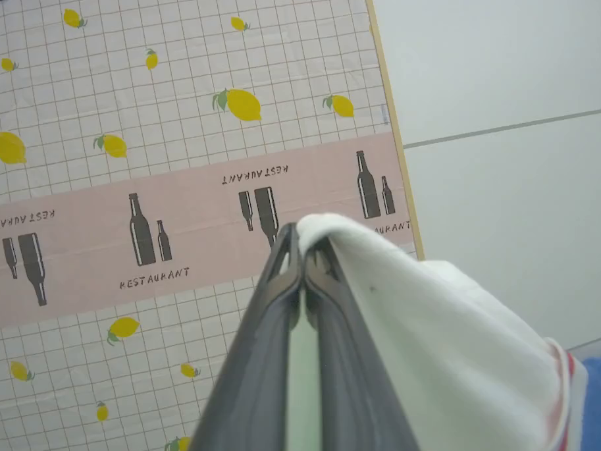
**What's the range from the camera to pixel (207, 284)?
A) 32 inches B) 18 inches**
A

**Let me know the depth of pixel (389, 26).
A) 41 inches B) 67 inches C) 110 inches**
A

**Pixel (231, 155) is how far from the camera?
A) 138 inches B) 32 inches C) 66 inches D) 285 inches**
B

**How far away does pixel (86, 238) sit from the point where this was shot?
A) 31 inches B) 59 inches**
A

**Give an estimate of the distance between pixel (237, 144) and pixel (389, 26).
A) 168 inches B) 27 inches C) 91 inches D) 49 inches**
B

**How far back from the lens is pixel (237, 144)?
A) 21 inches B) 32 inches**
B

